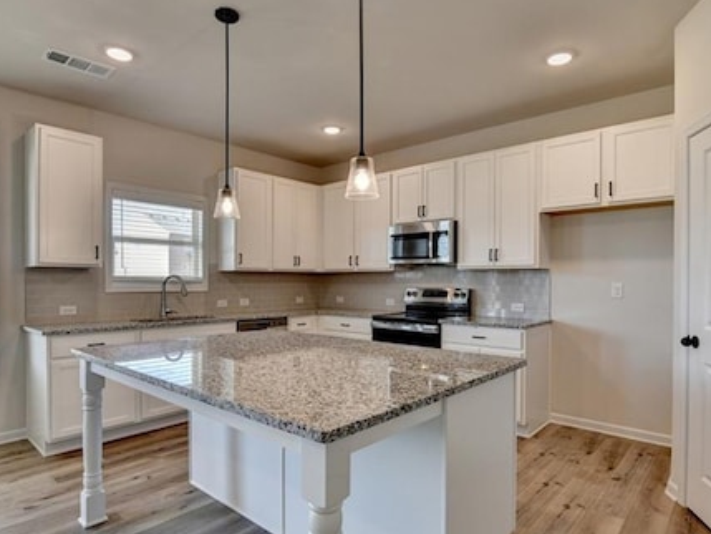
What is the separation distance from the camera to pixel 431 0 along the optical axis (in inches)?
91.6

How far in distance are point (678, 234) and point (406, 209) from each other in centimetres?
245

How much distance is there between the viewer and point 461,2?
234 cm

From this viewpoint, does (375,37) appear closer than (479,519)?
No

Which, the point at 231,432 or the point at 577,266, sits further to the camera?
the point at 577,266

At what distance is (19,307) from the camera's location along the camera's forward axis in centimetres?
354

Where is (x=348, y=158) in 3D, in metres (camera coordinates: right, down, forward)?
(-0.07, -1.29, 5.43)

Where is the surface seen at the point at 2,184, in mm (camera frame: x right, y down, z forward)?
(-2659, -619, 3468)

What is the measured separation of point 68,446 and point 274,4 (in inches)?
130

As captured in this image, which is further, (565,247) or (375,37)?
(565,247)

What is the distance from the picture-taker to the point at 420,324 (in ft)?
13.1

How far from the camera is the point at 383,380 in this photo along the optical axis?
166cm

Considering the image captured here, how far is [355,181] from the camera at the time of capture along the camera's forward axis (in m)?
2.14

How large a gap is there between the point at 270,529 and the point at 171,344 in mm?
1095

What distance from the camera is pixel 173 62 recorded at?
3.04 metres

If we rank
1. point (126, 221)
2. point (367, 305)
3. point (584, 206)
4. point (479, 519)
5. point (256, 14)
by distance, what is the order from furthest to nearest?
point (367, 305)
point (126, 221)
point (584, 206)
point (256, 14)
point (479, 519)

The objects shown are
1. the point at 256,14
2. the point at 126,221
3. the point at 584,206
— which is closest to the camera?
the point at 256,14

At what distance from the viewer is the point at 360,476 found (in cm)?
186

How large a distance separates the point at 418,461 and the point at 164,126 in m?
3.94

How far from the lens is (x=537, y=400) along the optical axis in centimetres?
372

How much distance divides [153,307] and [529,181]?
3.54m

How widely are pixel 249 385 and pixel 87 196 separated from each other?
2833 millimetres

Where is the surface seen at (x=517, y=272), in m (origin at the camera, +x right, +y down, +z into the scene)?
(1.47, 0.05, 4.11)
